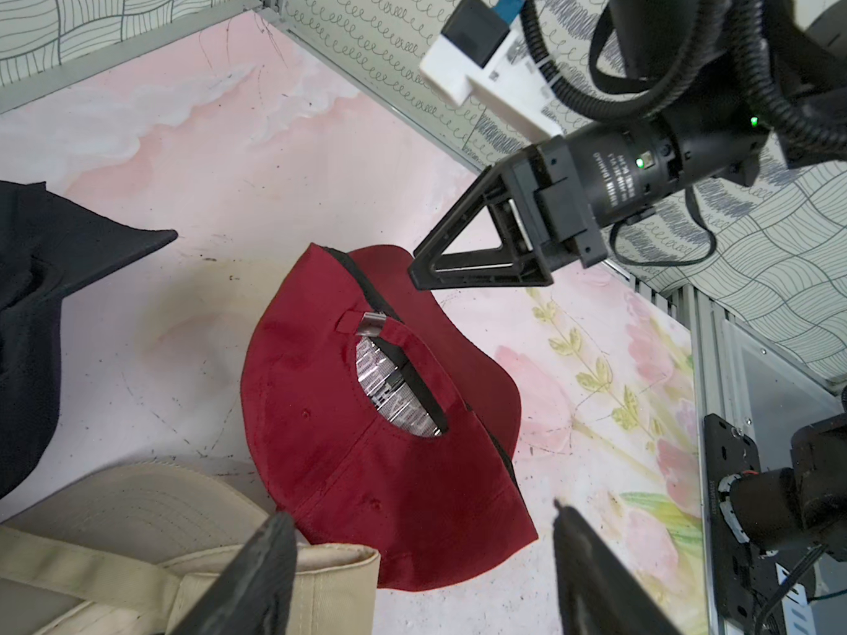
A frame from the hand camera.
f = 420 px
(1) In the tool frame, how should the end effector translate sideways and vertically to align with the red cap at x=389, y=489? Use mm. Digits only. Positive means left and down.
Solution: 23, 143
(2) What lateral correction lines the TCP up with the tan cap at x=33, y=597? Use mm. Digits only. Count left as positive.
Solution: 172
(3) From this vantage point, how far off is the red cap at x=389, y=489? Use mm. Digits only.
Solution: 276
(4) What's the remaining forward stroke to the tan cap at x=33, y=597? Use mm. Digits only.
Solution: 46
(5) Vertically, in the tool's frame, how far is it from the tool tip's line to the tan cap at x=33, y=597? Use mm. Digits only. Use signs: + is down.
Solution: 106
